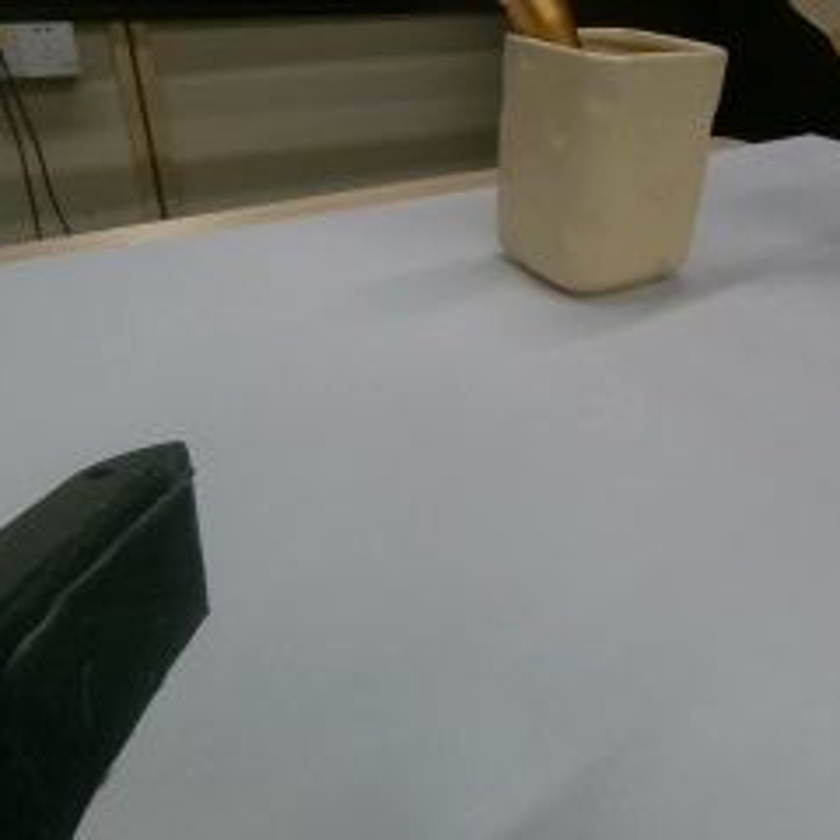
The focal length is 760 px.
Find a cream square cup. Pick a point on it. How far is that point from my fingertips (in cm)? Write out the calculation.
Where the fingertips would meet: at (545, 471), depth ≈ 11.4 cm
Cream square cup: at (610, 103), depth ≈ 31.5 cm
Forward = object depth - fingertip depth = 31.5 - 11.4 = 20.1 cm
Right of the fingertips ≈ 4.4 cm
Down from the fingertips ≈ -14.0 cm
Total distance = √(forward² + right² + down²) = √(20.1² + 4.4² + (-14.0)²) = 24.9 cm
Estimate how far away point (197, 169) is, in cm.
144.5
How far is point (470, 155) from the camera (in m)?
1.830
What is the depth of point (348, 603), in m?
0.204
